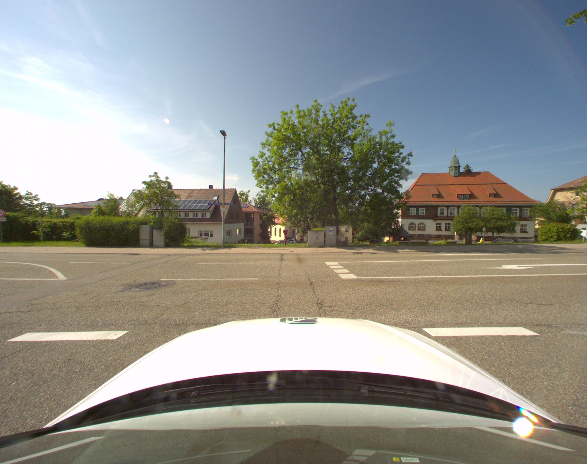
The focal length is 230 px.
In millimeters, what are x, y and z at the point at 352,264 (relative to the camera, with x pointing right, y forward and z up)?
(2423, 9441, -1302)

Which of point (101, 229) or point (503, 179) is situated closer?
point (101, 229)

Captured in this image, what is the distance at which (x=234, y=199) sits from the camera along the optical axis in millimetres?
43418

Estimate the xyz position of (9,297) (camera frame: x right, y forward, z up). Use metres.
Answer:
(-6.57, 5.40, -1.50)

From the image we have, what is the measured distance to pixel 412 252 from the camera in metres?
13.2

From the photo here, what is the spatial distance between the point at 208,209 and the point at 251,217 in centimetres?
2703

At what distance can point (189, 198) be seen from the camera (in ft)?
142

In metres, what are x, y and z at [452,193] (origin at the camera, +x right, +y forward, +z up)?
(38.44, 55.39, 9.06)

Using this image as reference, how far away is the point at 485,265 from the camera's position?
29.4 feet

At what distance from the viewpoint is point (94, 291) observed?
5.76m

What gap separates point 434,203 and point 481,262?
5209 cm

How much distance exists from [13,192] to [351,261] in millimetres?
43724

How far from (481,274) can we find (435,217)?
5531 centimetres

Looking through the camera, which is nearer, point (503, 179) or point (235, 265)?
point (235, 265)

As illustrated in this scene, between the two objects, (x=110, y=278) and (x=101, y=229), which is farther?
(x=101, y=229)

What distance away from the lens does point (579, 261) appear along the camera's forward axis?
9945 mm

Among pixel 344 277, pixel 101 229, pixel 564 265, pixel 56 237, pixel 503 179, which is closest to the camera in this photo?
pixel 344 277

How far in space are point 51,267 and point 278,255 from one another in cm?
933

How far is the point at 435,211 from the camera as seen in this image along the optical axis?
55.0 m

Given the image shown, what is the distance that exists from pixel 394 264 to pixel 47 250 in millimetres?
22213

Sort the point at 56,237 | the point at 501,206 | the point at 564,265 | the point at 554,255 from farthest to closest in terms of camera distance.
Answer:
the point at 501,206
the point at 56,237
the point at 554,255
the point at 564,265

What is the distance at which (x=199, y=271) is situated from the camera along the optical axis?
323 inches

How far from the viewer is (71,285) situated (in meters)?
6.36
